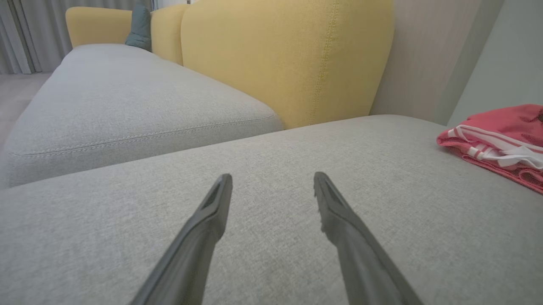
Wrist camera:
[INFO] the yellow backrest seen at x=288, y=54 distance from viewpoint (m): 0.56
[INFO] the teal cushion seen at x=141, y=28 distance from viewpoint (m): 1.74
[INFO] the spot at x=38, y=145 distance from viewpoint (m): 0.30
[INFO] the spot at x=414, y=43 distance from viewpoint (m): 0.59
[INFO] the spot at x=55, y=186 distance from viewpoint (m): 0.18
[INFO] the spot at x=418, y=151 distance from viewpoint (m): 0.29
